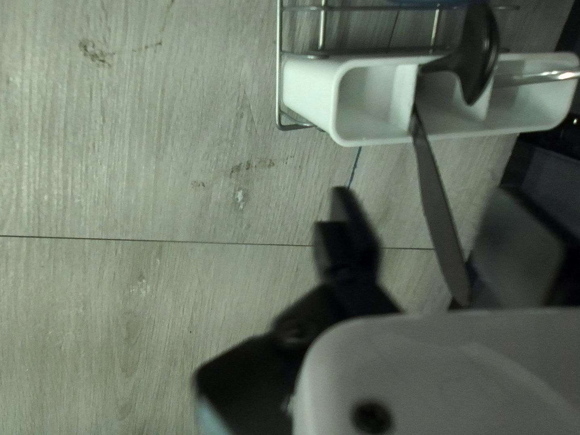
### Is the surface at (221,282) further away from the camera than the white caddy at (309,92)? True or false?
True.

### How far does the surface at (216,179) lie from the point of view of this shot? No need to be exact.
33 centimetres.

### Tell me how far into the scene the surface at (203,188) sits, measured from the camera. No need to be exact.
32 centimetres.

